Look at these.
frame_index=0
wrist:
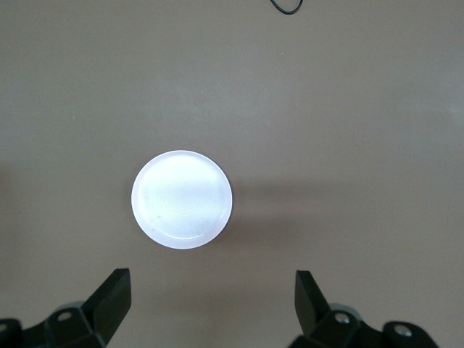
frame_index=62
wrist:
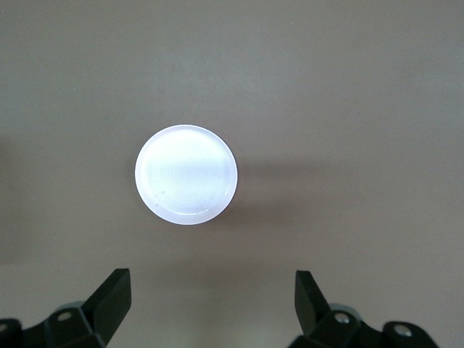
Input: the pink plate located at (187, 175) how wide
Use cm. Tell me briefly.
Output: Best guess: 18.6 cm.
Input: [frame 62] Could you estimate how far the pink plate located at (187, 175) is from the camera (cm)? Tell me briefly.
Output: 52.1 cm from the camera.
